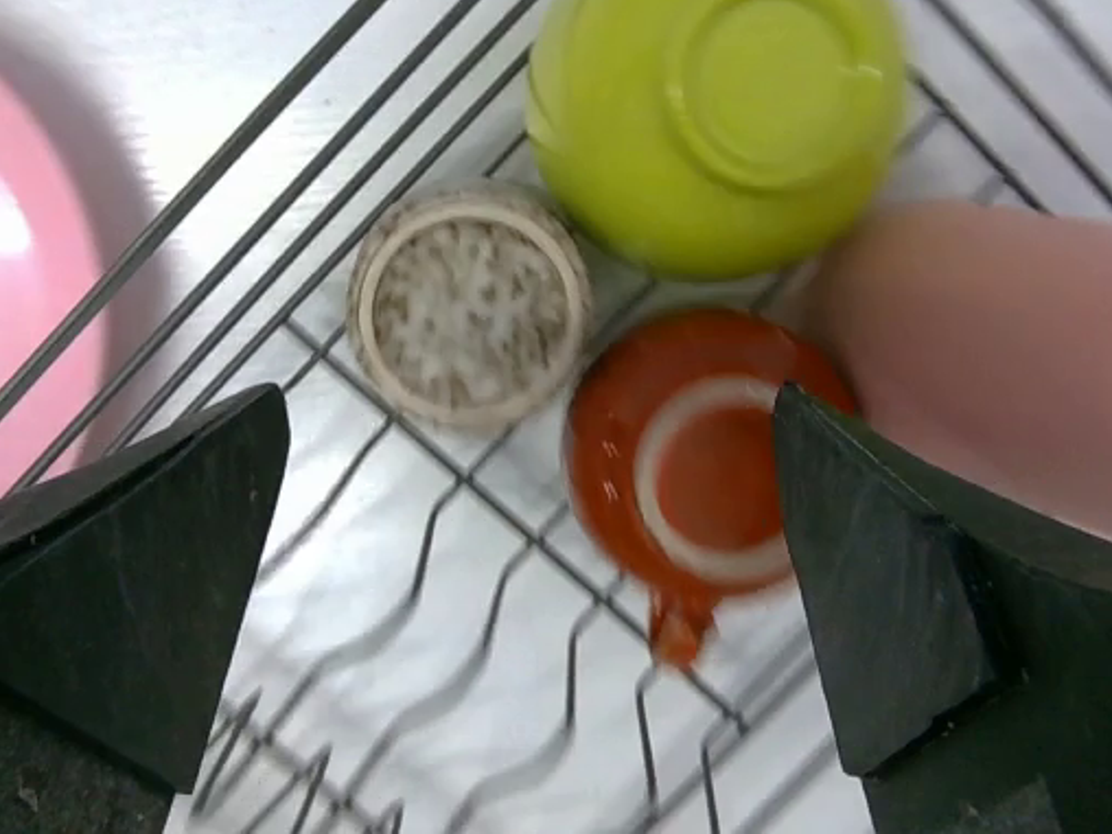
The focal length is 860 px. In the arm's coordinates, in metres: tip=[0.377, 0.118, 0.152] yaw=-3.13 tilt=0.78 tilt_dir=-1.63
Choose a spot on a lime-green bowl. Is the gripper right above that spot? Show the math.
Lime-green bowl: at (716, 117)
Where the gripper would land: (520, 350)
Offset right in the picture ≈ 0.046 m
Offset up in the picture ≈ 0.056 m
Picture right, in the arm's axes = (cos(yaw), sin(yaw)) = (cos(-3.13), sin(-3.13)) = (-1.000, -0.012)
Picture up, in the arm's axes = (-sin(yaw), cos(yaw)) = (0.012, -1.000)
Move = offset right * picture right + offset up * picture up = 0.046 * (-1.000, -0.012) + 0.056 * (0.012, -1.000) = (-0.045, -0.057) m
Target = tip + move = (0.377, 0.118) + (-0.045, -0.057) = (0.332, 0.061) m
Length of the move = sqrt((-0.045)^2 + (-0.057)^2) = 0.073 m
Lined up (within 0.02 m)? 0.073 >= 0.02, so no
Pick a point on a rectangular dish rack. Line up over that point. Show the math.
Rectangular dish rack: at (443, 670)
Where the gripper would land: (520, 350)
Offset right in the picture ≈ -0.027 m
Offset up in the picture ≈ -0.121 m
Picture right, in the arm's axes = (cos(yaw), sin(yaw)) = (cos(-3.13), sin(-3.13)) = (-1.000, -0.012)
Picture up, in the arm's axes = (-sin(yaw), cos(yaw)) = (0.012, -1.000)
Move = offset right * picture right + offset up * picture up = -0.027 * (-1.000, -0.012) + (-0.121) * (0.012, -1.000) = (0.026, 0.121) m
Target = tip + move = (0.377, 0.118) + (0.026, 0.121) = (0.403, 0.239) m
Length of the move = sqrt(0.026^2 + 0.121^2) = 0.124 m
Already lined up (within 0.02 m)? 0.124 >= 0.02, so no
